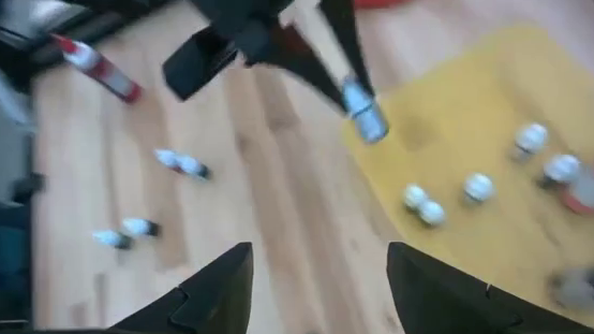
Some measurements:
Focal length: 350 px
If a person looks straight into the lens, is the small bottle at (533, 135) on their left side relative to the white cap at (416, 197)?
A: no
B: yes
B
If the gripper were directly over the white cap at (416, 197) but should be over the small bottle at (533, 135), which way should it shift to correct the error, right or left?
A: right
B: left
A
